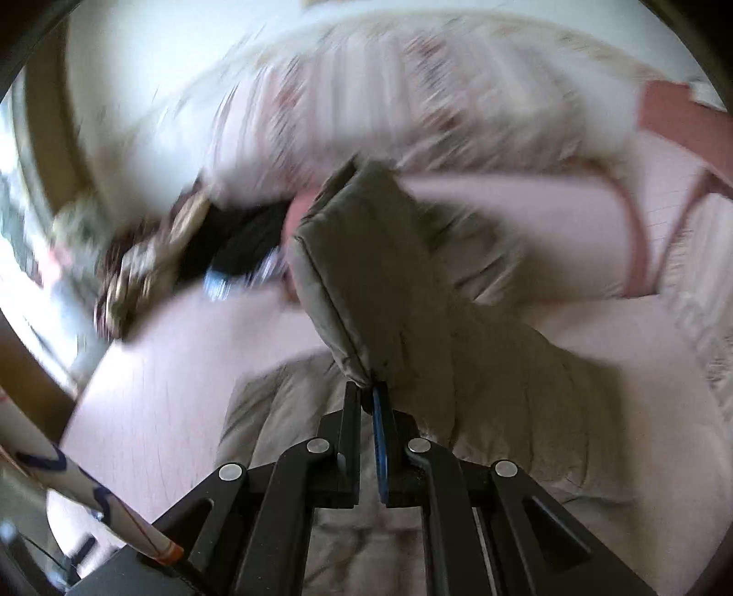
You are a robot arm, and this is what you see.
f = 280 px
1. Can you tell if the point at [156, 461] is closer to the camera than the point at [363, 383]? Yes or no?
no
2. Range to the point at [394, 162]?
17.8 inches from the camera.
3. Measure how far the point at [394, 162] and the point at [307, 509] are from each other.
The distance is about 20.4 inches.
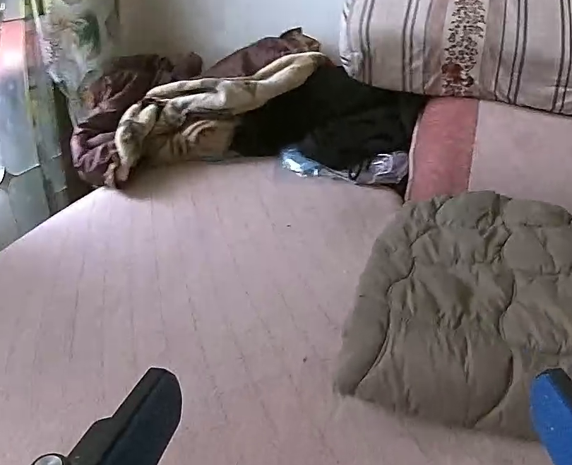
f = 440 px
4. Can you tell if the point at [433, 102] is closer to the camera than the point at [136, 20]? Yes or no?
yes
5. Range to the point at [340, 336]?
17.3 inches from the camera.
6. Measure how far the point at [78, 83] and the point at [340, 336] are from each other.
The distance is about 36.3 inches.
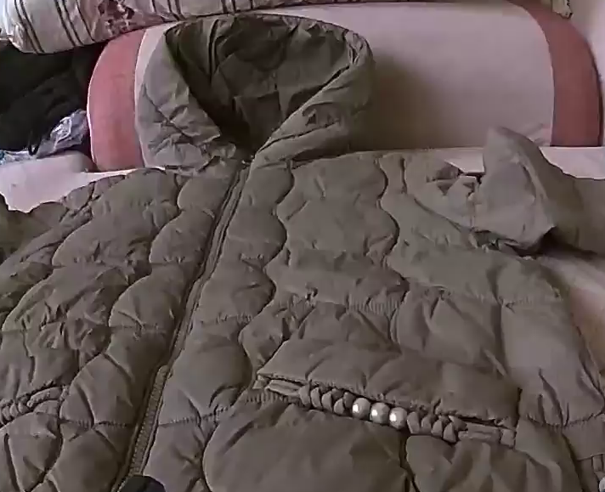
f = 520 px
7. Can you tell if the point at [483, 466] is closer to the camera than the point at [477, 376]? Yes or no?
yes
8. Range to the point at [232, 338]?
13.1 inches from the camera.
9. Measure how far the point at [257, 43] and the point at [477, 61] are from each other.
The distance is about 13.0 inches.
